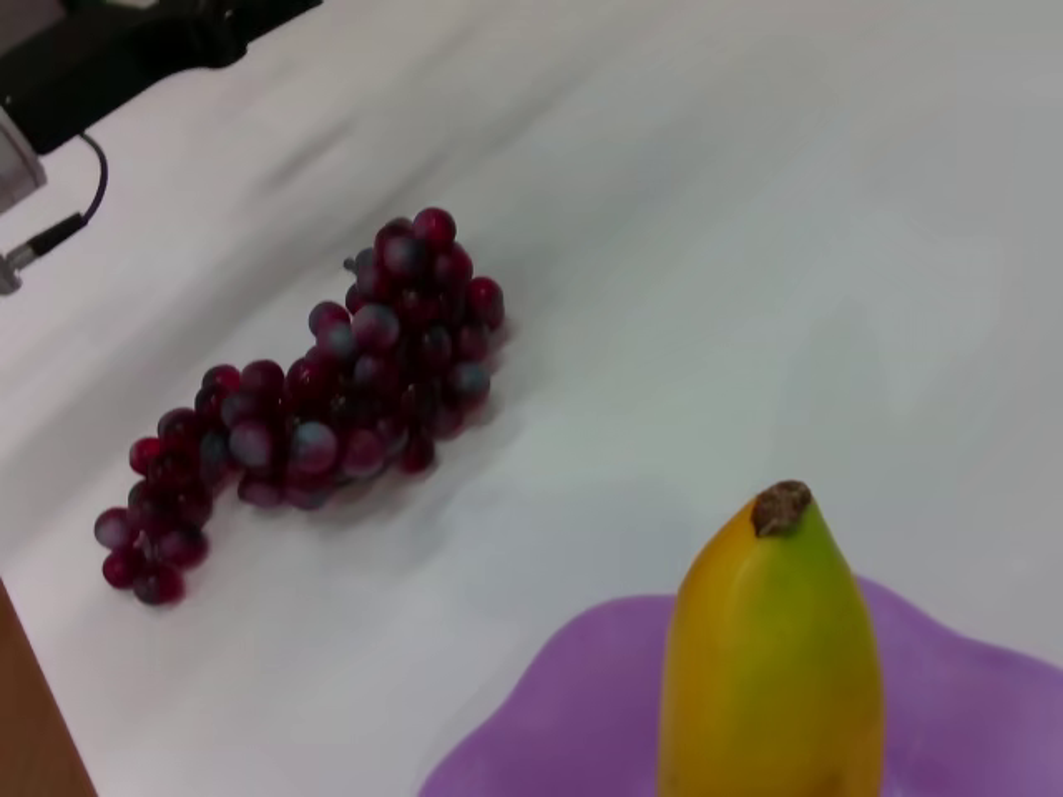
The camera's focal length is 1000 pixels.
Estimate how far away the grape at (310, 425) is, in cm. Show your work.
Actual size ≈ 20.9 cm
Edges: (113, 587), (488, 279)
Size in pixels = √((488 - 113)² + (587 - 279)²) = 485 px
Depth = focal length · actual size / size in pixels = 1000 · 20.9 / 485 = 43.1 cm
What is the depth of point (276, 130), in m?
0.631
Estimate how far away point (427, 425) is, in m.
0.433
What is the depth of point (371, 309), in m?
0.407
